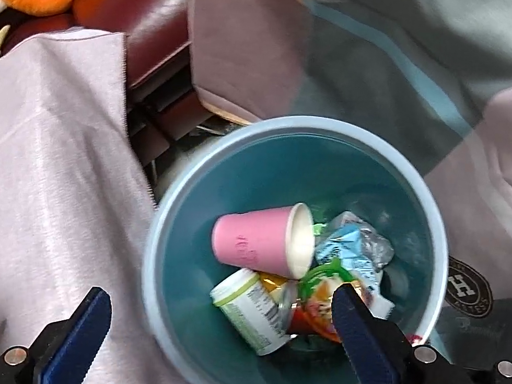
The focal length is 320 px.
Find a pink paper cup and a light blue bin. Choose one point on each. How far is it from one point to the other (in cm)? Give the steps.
Pink paper cup: pixel (258, 240), depth ≈ 28.7 cm
Light blue bin: pixel (279, 169), depth ≈ 29.6 cm
Offset in the image plane ≈ 6.8 cm
Depth offset = 29.6 − 28.7 = 0.9 cm
Straight-line distance = √(offset in the image plane² + depth offset²) = √(6.8² + 0.9²) = 6.9 cm
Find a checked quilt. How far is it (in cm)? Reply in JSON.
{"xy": [462, 26], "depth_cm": 11.1}
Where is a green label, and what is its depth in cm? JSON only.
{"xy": [248, 311], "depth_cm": 30.4}
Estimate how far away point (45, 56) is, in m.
0.373
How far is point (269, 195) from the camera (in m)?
0.325
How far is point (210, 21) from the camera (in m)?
0.295
